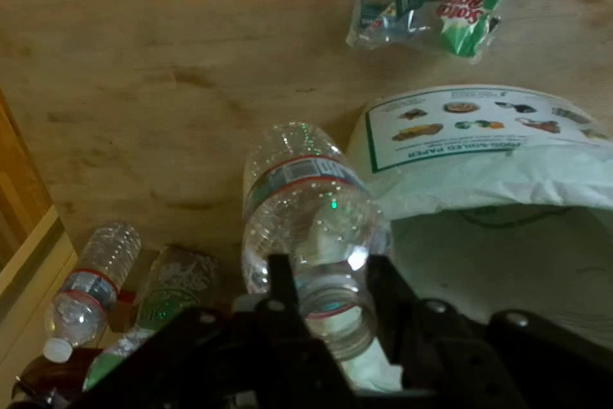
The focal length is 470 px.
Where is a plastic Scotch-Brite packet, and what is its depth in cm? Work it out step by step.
Location: (441, 24)
Edges: (349, 29), (494, 29)
Size in the image = 494 − 349 = 145 px
True size ≈ 12.1 cm
Distance from the camera = focal length × true size ÷ size in the image = 470 × 12.1 ÷ 145 = 39.2 cm
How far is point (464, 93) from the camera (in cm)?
41.8
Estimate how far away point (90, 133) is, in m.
0.542
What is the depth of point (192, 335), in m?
0.112
